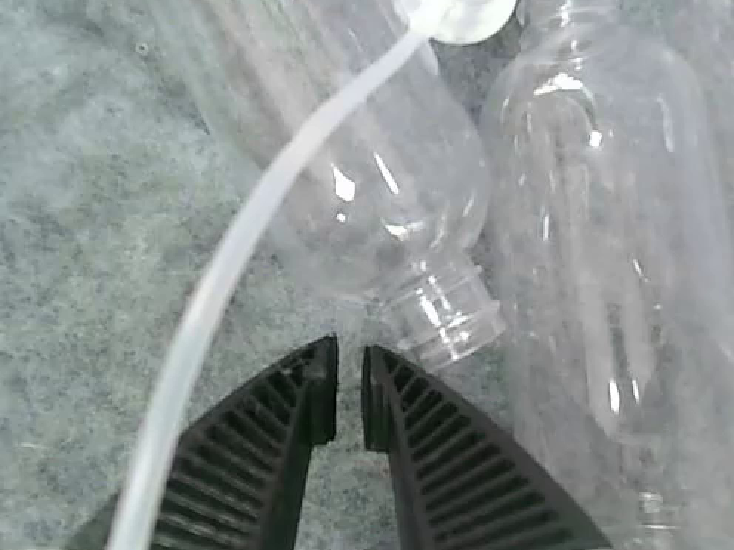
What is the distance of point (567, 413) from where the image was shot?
0.144 m

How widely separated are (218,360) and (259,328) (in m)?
0.010

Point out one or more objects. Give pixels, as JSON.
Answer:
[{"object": "clear bottle", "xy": [348, 150]}]

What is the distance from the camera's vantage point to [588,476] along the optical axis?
0.465 feet

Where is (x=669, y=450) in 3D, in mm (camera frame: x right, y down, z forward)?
(66, 38, 143)

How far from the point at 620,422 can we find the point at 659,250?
0.131 ft

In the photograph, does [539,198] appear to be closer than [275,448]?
No

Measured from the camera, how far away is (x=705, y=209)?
154 mm

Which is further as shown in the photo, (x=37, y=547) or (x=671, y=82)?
(x=671, y=82)

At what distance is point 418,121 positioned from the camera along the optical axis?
0.150 meters

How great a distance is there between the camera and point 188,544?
87 mm

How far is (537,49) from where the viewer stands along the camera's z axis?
156 millimetres

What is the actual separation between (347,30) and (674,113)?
0.263 feet

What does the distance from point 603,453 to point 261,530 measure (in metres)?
0.084

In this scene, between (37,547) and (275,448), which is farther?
(37,547)

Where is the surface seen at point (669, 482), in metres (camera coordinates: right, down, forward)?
(0.065, 0.045, 0.142)

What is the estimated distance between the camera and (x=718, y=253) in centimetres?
15.3

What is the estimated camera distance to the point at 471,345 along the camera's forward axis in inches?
5.59
